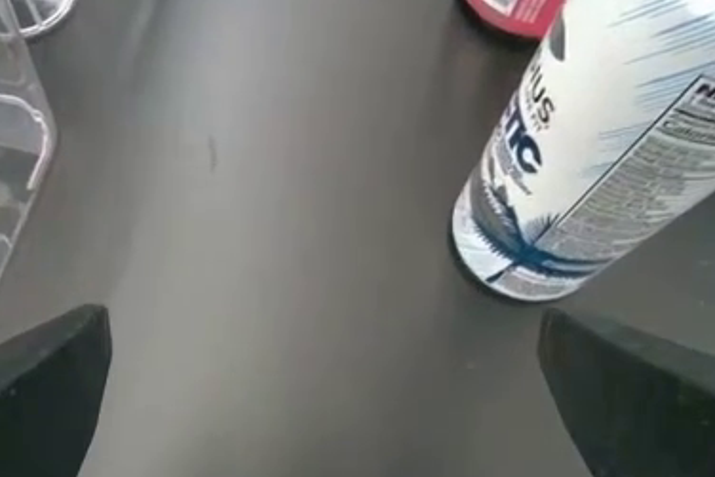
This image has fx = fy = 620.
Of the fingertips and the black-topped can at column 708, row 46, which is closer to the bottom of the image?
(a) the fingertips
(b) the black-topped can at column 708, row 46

(a)

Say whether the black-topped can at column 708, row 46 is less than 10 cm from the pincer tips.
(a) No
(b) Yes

(b)

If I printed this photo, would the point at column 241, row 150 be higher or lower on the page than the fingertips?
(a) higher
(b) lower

(a)

